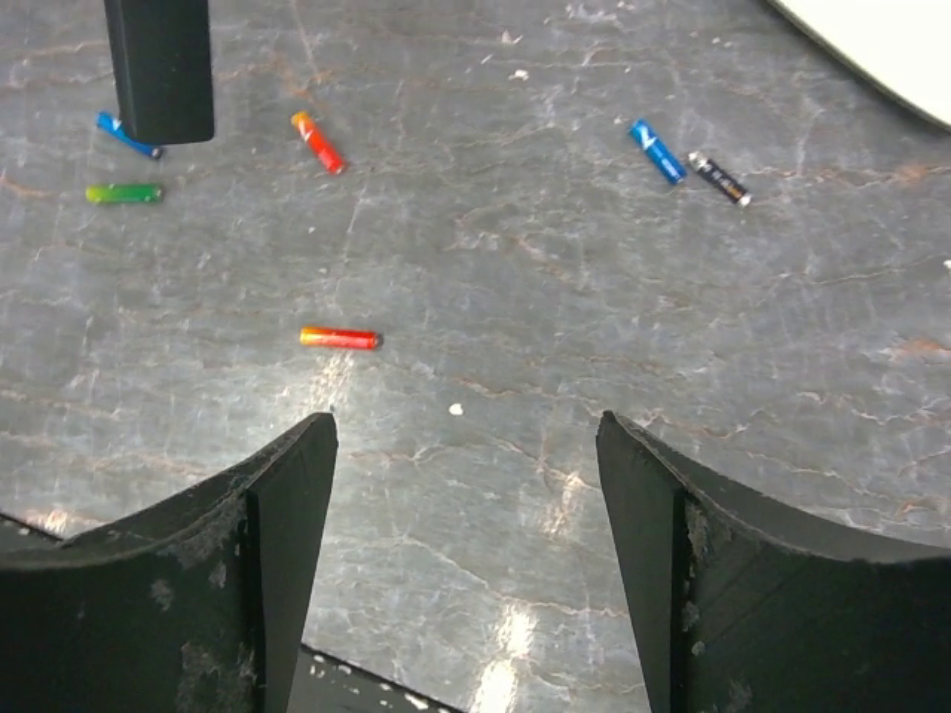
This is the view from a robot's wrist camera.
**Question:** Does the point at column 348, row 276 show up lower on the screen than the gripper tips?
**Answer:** No.

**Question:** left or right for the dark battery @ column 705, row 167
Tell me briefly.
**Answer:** Right, as far as I can tell.

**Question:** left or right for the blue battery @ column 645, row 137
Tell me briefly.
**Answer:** Right, as far as I can tell.

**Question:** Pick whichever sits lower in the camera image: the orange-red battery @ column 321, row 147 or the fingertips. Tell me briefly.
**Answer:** In the camera image, the fingertips appear lower than the orange-red battery @ column 321, row 147.

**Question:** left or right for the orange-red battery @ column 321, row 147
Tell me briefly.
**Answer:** Left, as far as I can tell.

